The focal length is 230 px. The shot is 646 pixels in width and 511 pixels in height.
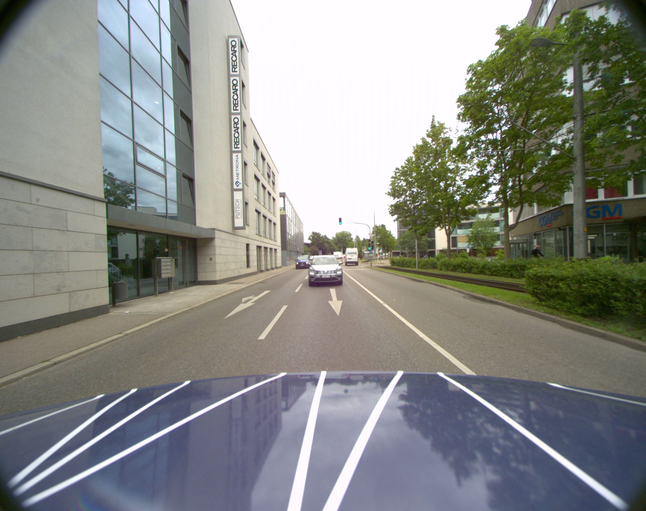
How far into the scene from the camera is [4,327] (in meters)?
4.44

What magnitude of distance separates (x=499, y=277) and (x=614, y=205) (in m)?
7.96

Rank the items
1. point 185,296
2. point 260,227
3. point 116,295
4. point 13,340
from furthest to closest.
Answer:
point 260,227
point 185,296
point 116,295
point 13,340

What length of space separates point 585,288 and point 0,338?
11.8m

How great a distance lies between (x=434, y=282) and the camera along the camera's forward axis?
1321 centimetres

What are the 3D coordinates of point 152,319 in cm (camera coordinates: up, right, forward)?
(-175, -491, 650)

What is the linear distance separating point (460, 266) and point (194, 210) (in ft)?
60.2

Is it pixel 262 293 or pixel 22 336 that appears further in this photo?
pixel 262 293

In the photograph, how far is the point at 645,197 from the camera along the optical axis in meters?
13.2

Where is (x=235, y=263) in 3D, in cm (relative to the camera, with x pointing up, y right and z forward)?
(-37, -635, 1624)

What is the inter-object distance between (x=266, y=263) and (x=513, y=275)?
22.2 meters

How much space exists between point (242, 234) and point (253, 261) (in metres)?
3.45

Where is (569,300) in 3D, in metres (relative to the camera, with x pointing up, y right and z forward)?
(-0.97, 5.55, 5.15)

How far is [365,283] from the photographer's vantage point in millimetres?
14257

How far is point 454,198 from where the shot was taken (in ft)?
61.2

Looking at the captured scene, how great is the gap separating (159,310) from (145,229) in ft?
9.64

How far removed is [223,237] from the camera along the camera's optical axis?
14.5 meters

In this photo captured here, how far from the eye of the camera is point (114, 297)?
7236 millimetres

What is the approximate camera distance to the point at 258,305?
823 cm

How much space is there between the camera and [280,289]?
11.9 metres

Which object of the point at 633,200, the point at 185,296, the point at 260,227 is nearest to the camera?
the point at 185,296

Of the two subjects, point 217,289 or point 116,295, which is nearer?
point 116,295
